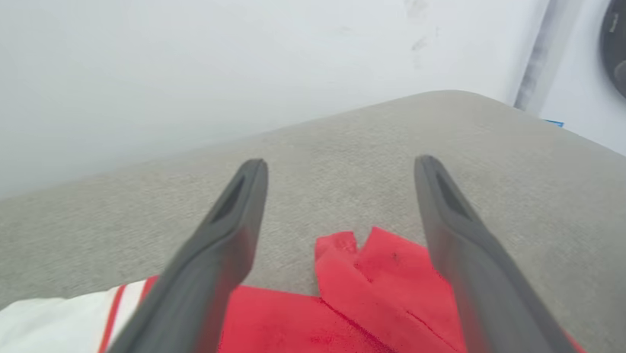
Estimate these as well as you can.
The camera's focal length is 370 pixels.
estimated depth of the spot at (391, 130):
46.0 cm
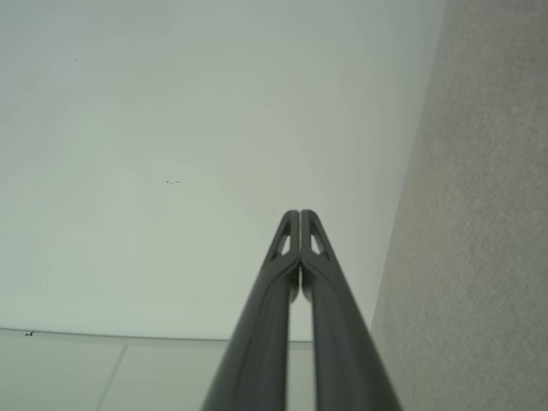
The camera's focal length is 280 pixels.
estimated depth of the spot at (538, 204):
15.3 cm
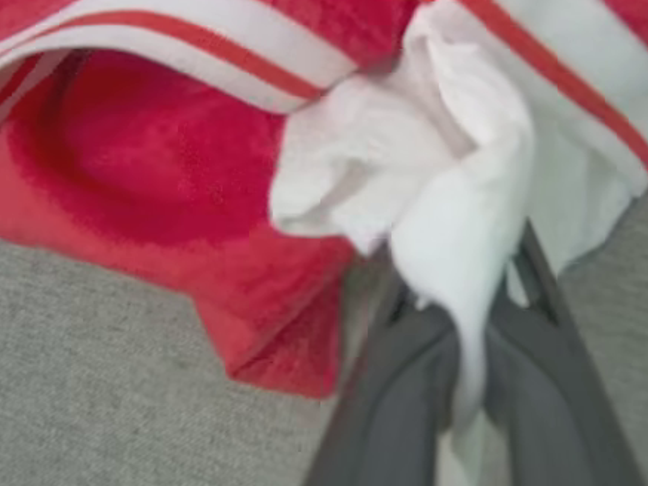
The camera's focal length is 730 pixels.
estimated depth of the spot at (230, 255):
14.7 cm
